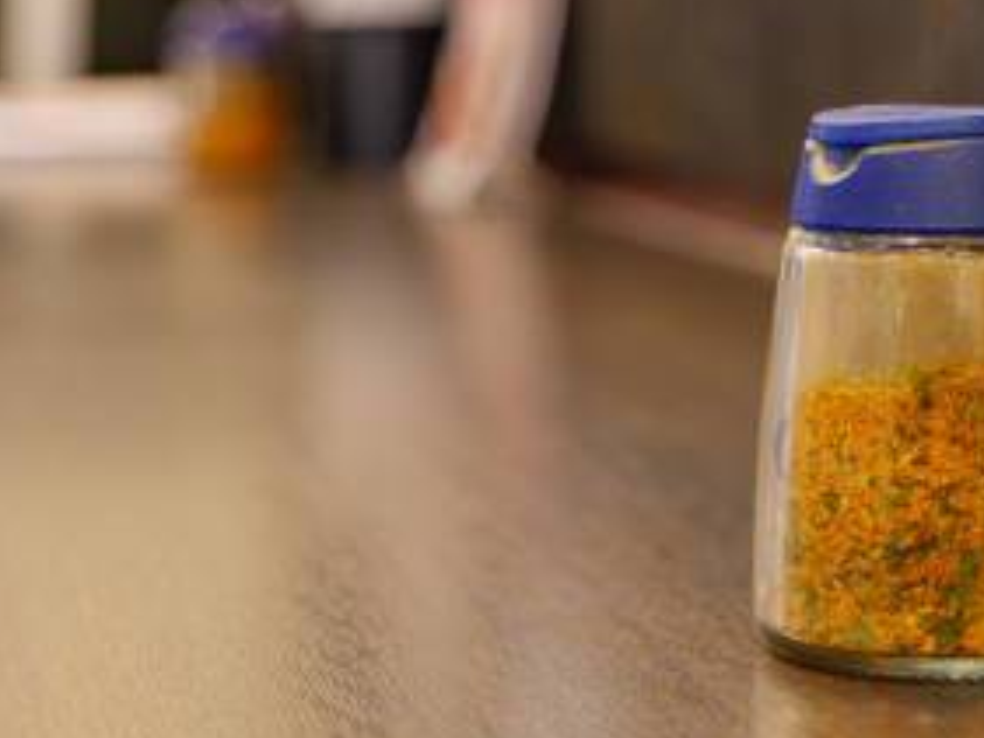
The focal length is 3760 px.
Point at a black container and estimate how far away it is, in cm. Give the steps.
Pixel: (369, 92)
Edges: (337, 166), (397, 29)
Size in the image = sqrt((397 - 337)**2 + (166 - 29)**2) = 150 px
True size ~ 8.0 cm
Depth = focal length * true size / size in the image = 3760 * 8.0 / 150 = 200.5 cm
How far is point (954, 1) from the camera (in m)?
1.218
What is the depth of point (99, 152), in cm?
209.3
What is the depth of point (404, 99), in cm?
201.6
